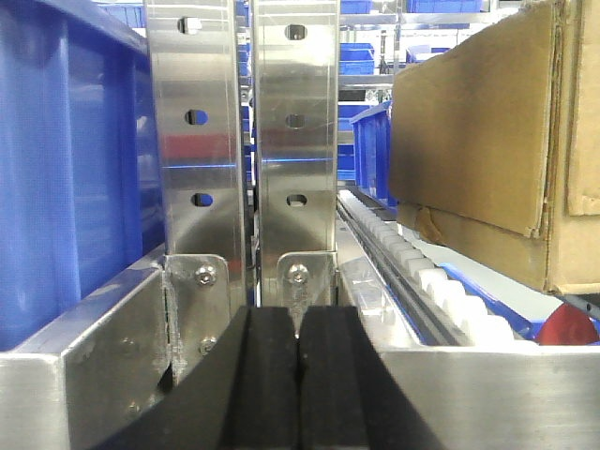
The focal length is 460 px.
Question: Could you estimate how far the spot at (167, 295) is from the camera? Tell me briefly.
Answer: The distance between the lens and the spot at (167, 295) is 28.4 centimeters.

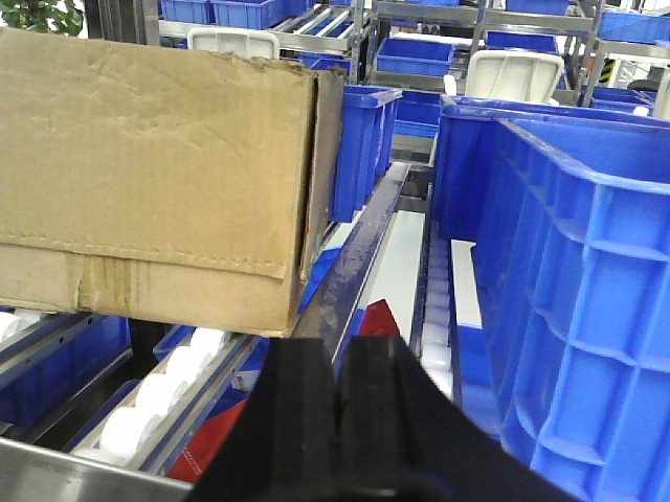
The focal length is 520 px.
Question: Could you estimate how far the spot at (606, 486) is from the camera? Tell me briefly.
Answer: The distance between the lens and the spot at (606, 486) is 25.8 centimeters.

